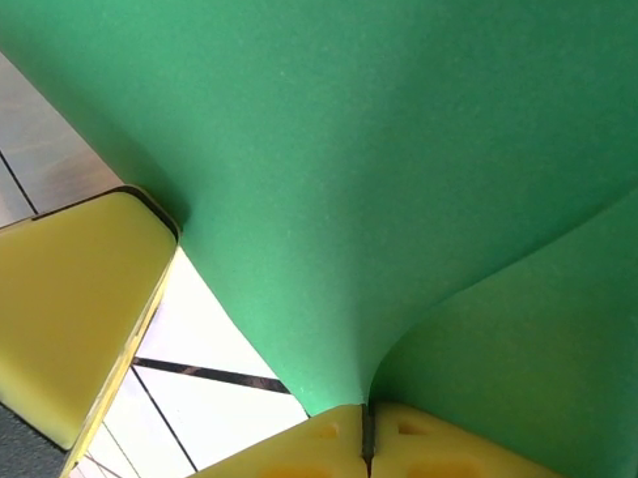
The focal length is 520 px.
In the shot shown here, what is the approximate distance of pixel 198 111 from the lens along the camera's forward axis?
8.6cm

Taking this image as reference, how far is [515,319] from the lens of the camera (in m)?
0.061

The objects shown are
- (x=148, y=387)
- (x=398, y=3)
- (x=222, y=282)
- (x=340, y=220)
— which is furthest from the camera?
(x=148, y=387)

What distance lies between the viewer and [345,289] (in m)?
0.083

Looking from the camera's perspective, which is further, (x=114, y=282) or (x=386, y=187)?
(x=114, y=282)

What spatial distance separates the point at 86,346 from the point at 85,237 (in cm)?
1.8

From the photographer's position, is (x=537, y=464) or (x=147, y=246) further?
(x=147, y=246)

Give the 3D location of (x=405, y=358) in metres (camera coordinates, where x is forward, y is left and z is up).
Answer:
(0.080, -0.014, -0.019)

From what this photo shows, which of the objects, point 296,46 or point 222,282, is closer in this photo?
point 296,46

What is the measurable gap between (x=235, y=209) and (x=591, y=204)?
6.0 cm

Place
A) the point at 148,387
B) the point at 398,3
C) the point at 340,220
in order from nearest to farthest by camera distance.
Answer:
the point at 398,3, the point at 340,220, the point at 148,387

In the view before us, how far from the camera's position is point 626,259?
49 mm

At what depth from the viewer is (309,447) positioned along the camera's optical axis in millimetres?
74

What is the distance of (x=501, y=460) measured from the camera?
0.067m

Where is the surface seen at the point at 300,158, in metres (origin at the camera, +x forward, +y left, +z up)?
(0.075, 0.003, 0.012)

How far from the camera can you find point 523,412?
67mm

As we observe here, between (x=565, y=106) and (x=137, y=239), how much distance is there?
74mm

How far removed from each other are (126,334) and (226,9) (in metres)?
0.054

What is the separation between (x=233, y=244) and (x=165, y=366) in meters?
0.079

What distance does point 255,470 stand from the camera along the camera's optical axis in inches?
2.70

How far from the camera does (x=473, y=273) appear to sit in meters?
0.063

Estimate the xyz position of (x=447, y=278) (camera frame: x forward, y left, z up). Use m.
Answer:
(0.067, -0.017, -0.005)

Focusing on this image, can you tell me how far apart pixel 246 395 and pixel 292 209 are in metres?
0.067
